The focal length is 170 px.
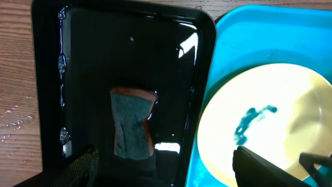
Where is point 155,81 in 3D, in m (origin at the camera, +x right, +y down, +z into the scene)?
(-0.014, -0.016, 0.221)

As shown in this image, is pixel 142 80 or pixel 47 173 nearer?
pixel 47 173

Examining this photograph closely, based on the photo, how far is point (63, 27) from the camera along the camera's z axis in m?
0.203

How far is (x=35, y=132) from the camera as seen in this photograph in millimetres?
248

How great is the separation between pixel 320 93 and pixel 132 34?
0.827ft

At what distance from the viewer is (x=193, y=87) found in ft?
0.729

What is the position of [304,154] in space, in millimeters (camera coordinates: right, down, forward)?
(169, 74, 205)

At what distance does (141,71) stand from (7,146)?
0.784 ft

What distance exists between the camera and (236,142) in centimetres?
24.3

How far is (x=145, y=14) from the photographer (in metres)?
0.199

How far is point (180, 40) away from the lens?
0.207 meters

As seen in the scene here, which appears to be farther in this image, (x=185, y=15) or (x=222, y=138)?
(x=222, y=138)

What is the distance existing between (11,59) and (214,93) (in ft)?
0.893

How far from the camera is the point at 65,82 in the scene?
221 mm

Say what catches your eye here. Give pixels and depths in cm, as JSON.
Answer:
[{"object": "sponge", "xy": [133, 127], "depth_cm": 21.3}]

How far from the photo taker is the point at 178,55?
0.212 m

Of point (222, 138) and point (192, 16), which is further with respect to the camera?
point (222, 138)

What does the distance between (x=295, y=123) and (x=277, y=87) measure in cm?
6.4
